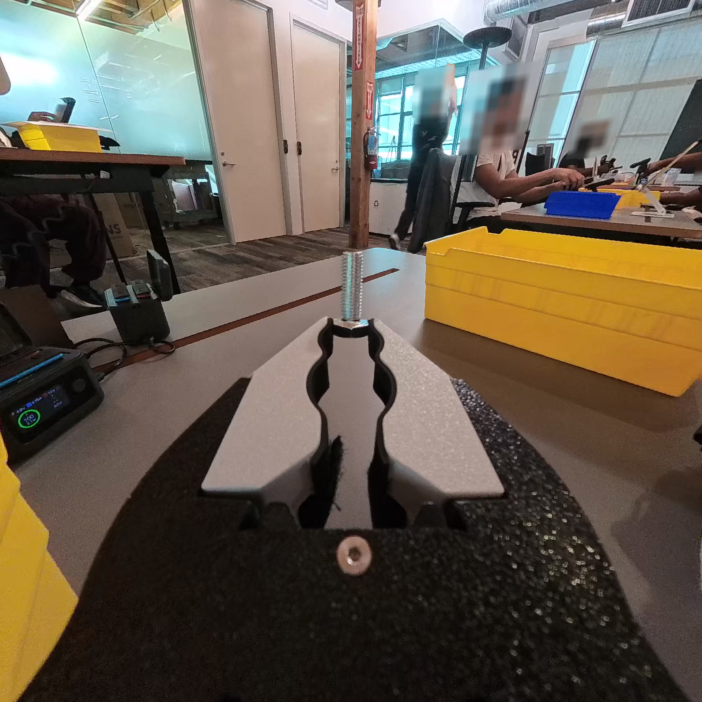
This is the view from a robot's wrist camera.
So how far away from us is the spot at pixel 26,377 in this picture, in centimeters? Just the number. 20.0
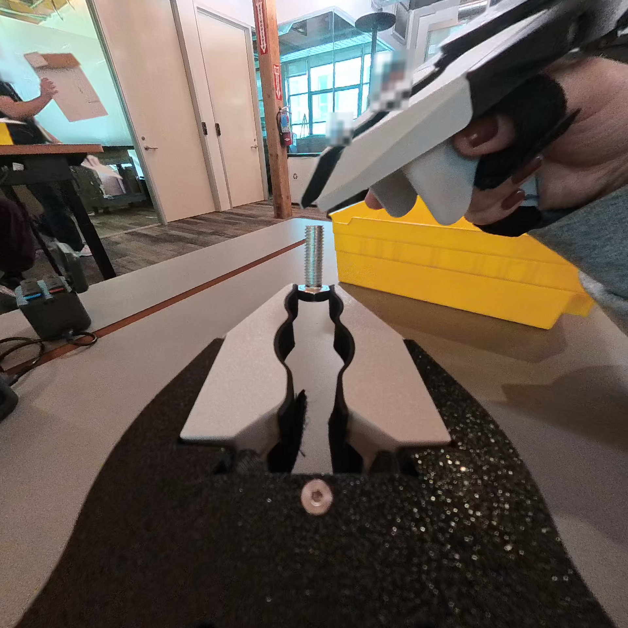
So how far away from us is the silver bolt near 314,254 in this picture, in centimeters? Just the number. 12.9
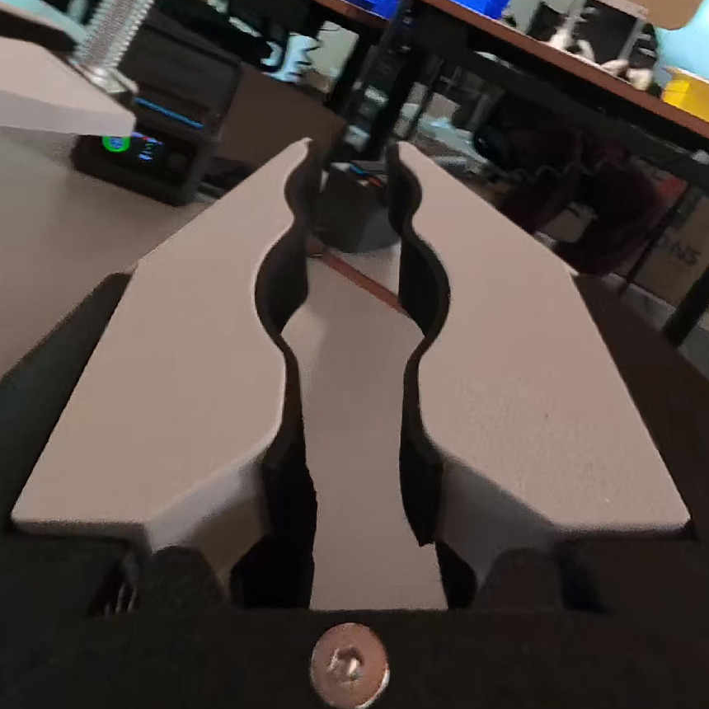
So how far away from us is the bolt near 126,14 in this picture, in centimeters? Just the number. 14.0
